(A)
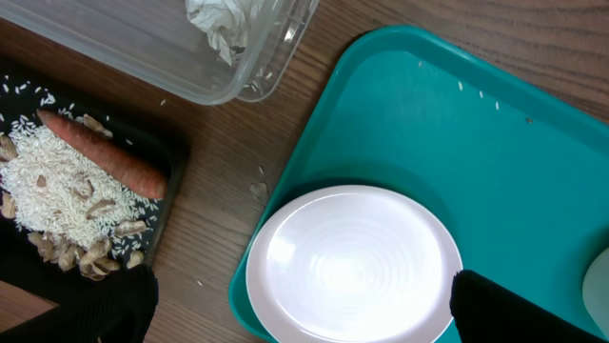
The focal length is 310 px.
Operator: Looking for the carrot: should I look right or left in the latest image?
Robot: Left.
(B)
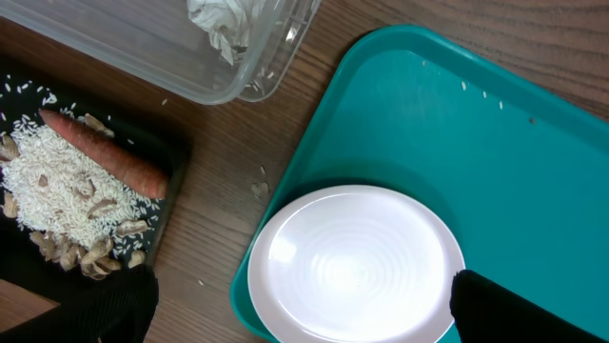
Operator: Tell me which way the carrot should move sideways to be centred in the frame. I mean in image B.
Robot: Right.
